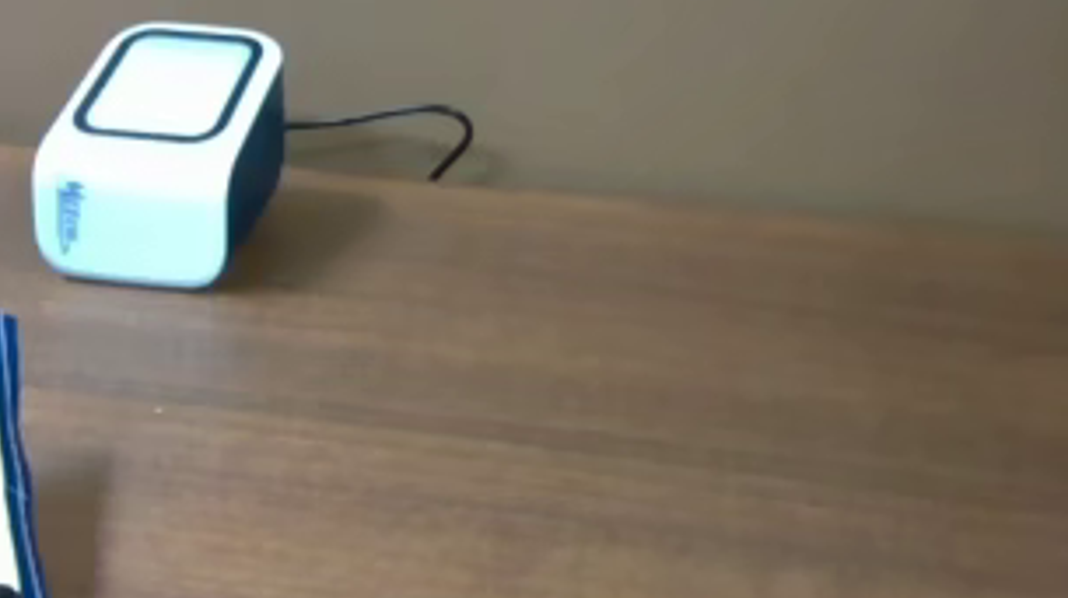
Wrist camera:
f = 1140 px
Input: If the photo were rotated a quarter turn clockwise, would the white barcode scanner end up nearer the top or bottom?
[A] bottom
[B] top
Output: B
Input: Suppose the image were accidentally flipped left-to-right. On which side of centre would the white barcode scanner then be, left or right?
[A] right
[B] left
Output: A
